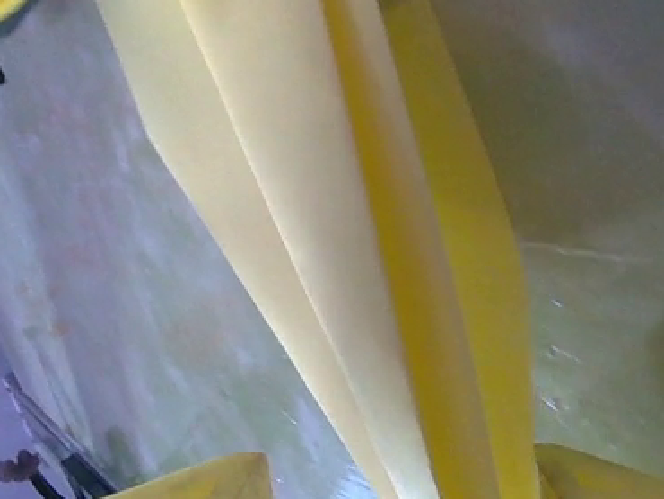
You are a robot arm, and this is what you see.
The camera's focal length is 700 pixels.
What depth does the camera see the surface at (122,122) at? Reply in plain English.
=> Depth: 175 mm.
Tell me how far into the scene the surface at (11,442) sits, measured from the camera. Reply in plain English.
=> That's 710 mm.
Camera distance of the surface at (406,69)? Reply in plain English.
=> The depth is 86 mm.
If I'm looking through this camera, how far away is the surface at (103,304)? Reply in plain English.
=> 266 mm or so.
